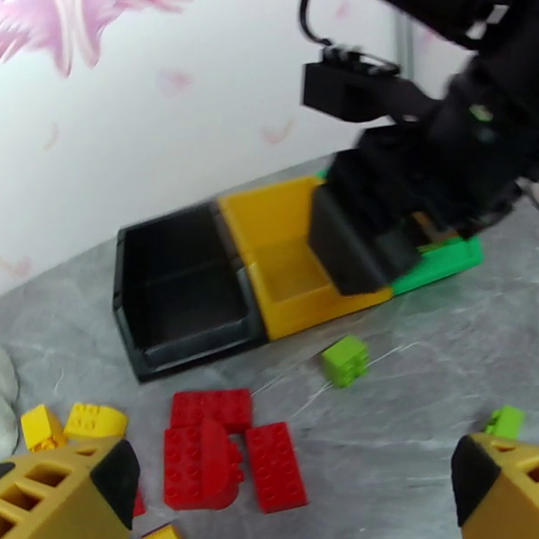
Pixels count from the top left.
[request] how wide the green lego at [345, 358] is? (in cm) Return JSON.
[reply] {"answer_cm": 4.1}
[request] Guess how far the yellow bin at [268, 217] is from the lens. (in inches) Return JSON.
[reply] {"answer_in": 17.3}
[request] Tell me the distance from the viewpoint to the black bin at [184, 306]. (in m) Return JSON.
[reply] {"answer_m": 0.391}
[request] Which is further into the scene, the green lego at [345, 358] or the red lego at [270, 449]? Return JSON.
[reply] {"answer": "green lego"}
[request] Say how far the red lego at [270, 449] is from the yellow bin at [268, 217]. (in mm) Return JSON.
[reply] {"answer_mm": 277}
